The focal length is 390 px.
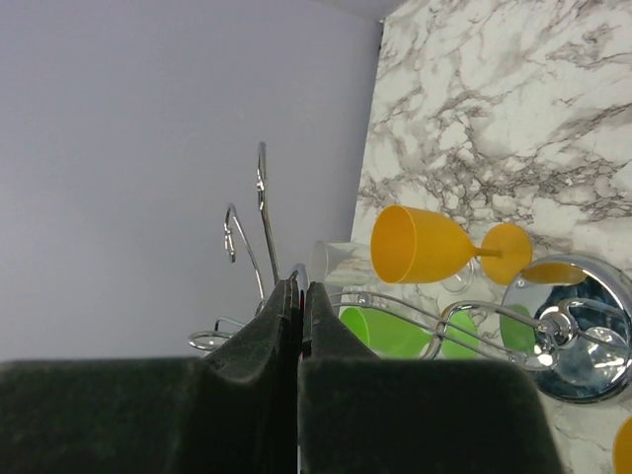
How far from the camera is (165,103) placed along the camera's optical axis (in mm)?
705

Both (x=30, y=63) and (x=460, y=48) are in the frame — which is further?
(x=30, y=63)

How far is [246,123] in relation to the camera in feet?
2.505

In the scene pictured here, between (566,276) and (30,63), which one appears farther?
(30,63)

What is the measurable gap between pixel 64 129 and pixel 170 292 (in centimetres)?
34.3

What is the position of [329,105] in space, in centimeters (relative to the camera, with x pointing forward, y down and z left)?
(81.9, -28.5, -2.2)

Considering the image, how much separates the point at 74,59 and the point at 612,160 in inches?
30.77

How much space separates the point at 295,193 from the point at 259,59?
271mm

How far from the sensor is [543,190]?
42.8 cm

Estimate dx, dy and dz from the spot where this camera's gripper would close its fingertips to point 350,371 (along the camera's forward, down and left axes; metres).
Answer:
(-0.117, -0.008, -0.008)

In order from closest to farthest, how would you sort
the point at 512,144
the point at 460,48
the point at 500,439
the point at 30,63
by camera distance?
1. the point at 500,439
2. the point at 512,144
3. the point at 460,48
4. the point at 30,63

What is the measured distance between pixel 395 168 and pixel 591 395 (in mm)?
457

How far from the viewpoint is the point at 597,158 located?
377 mm

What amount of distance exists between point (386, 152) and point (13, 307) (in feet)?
2.378

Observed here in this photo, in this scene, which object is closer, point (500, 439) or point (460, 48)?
point (500, 439)

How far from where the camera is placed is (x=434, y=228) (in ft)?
1.268

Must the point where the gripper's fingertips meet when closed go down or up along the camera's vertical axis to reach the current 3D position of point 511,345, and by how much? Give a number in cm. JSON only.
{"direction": "down", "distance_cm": 10.0}

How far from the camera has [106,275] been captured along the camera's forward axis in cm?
71.6

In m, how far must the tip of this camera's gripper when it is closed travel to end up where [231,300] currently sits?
0.695

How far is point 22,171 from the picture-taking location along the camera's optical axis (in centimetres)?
64.3

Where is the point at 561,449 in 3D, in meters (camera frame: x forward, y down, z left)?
(0.387, 0.213, -0.246)

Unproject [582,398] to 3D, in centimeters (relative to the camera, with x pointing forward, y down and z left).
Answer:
(35.6, 14.8, -24.5)

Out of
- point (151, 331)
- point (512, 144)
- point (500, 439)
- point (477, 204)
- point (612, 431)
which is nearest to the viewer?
point (500, 439)

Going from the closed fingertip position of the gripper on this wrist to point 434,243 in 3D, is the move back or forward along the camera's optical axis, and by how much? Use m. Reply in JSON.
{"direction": "forward", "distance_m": 0.232}

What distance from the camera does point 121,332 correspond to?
74.2 cm

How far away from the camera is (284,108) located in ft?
2.580

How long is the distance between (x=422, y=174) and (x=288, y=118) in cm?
31.5
